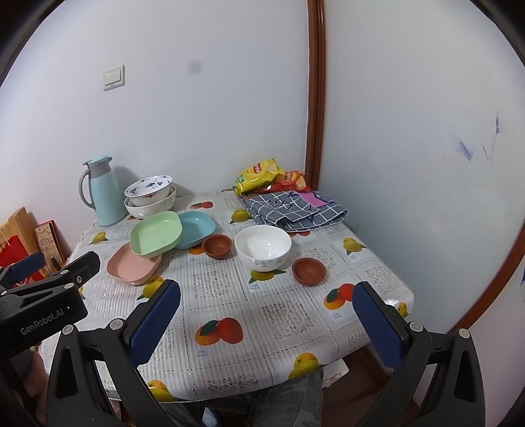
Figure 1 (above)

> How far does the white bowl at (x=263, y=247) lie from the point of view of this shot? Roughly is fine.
Roughly 480 mm.
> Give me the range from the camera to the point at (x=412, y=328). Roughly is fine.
Roughly 62 mm.
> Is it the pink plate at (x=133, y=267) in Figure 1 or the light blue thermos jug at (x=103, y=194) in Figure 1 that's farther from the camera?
The light blue thermos jug.
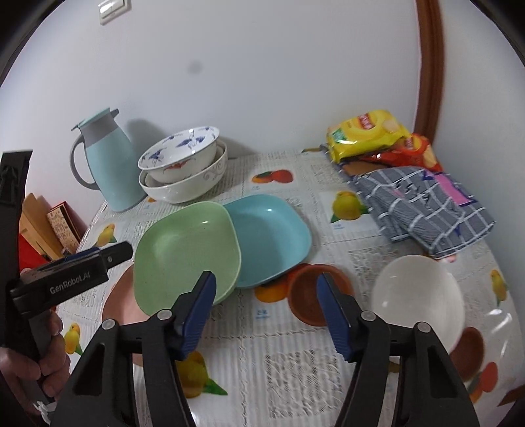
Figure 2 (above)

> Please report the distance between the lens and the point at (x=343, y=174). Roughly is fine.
Roughly 385 mm.
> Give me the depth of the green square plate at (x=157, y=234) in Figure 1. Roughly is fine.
Roughly 473 mm.
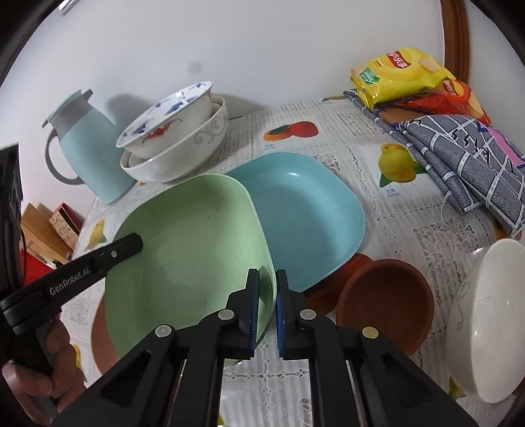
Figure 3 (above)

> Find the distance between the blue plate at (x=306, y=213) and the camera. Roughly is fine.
Roughly 186 mm.
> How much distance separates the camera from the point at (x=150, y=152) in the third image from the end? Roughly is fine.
Roughly 638 mm.
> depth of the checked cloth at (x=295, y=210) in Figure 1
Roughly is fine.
Roughly 609 mm.
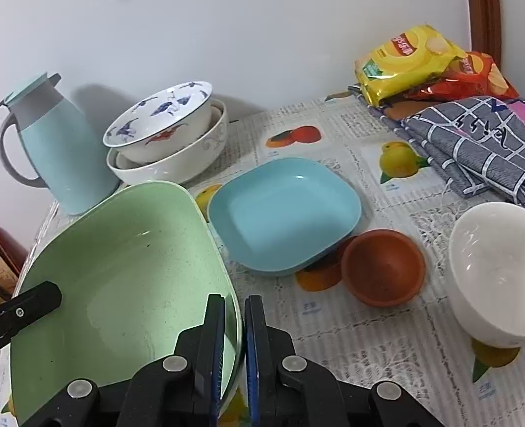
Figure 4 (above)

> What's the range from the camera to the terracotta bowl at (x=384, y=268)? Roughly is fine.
Roughly 252 mm.
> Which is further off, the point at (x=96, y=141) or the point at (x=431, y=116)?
The point at (x=96, y=141).
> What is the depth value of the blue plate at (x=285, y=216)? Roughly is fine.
Roughly 329 mm.
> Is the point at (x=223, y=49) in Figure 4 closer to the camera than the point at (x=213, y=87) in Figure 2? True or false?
False.
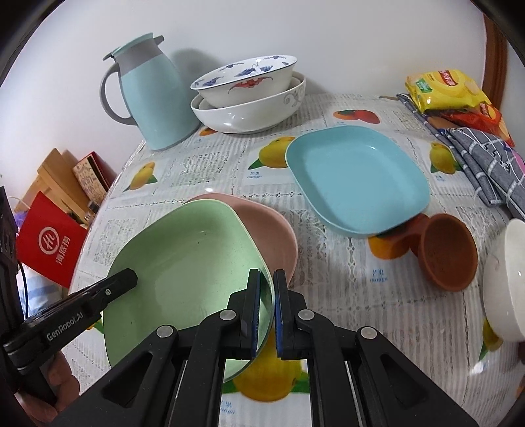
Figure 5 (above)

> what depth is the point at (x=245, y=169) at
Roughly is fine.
Roughly 245 mm.
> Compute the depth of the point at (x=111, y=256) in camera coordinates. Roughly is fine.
Roughly 220 mm.
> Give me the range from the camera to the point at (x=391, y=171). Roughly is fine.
Roughly 196 mm.
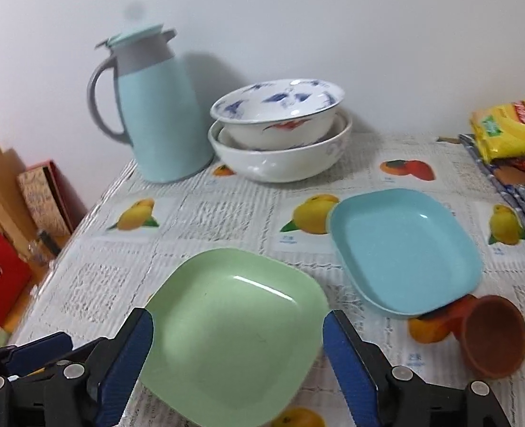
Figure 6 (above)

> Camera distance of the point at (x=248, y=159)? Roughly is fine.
Roughly 335 mm.
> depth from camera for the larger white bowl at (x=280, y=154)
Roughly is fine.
Roughly 318 mm.
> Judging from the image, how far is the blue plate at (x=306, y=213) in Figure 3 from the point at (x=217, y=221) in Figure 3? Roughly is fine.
Roughly 80 mm.
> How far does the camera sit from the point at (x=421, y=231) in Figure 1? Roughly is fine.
Roughly 445 mm.
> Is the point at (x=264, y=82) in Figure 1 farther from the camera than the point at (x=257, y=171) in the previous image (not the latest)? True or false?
True.
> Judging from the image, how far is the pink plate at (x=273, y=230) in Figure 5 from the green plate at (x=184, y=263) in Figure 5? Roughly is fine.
Roughly 85 mm.
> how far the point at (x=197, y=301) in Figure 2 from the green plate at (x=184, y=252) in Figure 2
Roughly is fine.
Roughly 174 mm.
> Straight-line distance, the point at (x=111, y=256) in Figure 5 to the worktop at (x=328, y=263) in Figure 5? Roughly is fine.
Roughly 276 mm.
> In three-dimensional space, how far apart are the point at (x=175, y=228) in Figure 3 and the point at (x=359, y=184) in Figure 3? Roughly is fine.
Roughly 192 mm.
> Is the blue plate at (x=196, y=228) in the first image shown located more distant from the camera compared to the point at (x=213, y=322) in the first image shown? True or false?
True.
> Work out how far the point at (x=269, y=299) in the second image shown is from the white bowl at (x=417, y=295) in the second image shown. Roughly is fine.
Roughly 190 mm.
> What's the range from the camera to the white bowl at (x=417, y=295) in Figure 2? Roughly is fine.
Roughly 191 mm.
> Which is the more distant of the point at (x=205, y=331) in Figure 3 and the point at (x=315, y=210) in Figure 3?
The point at (x=315, y=210) in Figure 3.
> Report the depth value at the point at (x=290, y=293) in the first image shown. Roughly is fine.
Roughly 385 mm.
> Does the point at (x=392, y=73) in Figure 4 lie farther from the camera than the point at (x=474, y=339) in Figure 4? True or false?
True.
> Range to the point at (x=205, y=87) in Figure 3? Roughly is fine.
Roughly 270 mm.
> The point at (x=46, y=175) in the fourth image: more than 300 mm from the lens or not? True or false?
True.
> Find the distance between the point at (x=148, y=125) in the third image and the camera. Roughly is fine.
Roughly 301 mm.
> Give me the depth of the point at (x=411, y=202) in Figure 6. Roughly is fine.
Roughly 294 mm.
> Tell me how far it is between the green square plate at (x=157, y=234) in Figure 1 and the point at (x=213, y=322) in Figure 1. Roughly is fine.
Roughly 284 mm.
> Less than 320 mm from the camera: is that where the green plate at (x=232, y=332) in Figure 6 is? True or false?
True.
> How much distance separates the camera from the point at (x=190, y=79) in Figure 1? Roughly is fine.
Roughly 553 mm.
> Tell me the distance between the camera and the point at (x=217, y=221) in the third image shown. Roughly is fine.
Roughly 168 mm.
